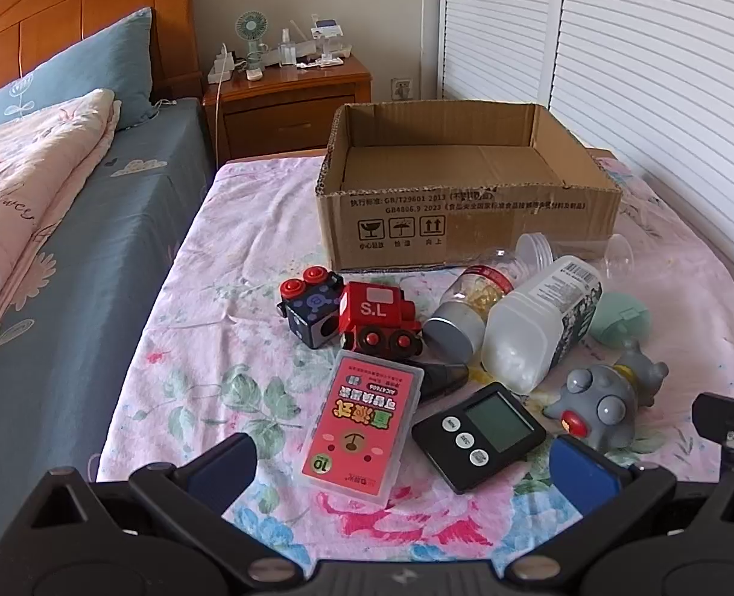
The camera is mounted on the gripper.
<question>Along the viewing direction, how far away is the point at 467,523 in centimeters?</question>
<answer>21 centimetres</answer>
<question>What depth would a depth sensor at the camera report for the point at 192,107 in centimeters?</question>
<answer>111 centimetres</answer>
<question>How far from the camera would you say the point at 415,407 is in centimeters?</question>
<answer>25 centimetres</answer>
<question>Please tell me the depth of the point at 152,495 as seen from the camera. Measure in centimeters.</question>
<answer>8 centimetres</answer>
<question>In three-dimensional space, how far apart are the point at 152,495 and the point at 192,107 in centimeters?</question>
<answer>127 centimetres</answer>
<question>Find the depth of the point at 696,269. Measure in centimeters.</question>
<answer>35 centimetres</answer>
